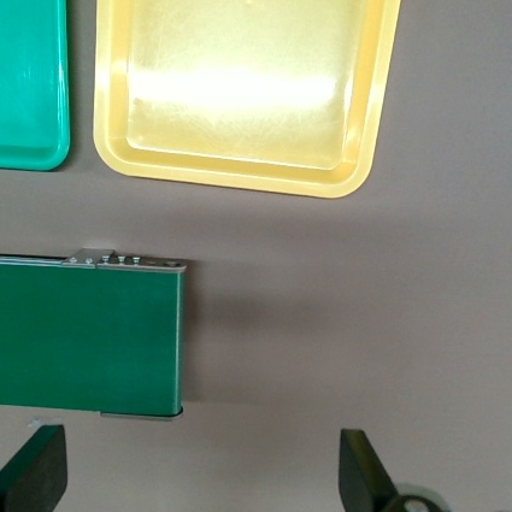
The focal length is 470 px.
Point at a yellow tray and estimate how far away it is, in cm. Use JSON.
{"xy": [236, 82], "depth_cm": 44.9}
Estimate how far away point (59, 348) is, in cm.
45.3
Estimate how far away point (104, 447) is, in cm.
56.5
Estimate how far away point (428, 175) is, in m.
0.47
